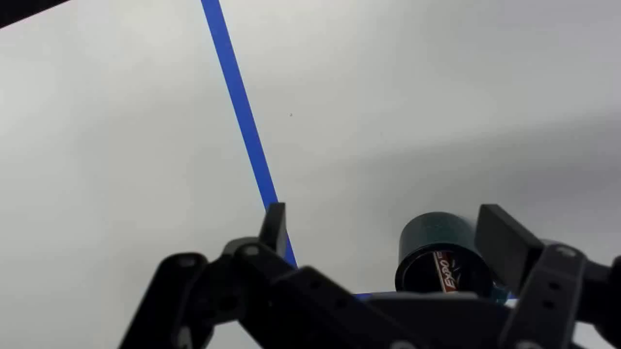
[request] How far off is pixel x=368, y=29 from whoever took this picture? Give it in centimetres.
[reply] The camera is 40.3 cm from pixel x=368, y=29.
[request] Report the depth value at pixel x=118, y=293. Give it in centimetres.
[reply] Approximately 66.2 cm.
[request] Between pixel x=67, y=184 and pixel x=377, y=246, what's closest to the camera?
[reply] Pixel x=377, y=246 is closer.
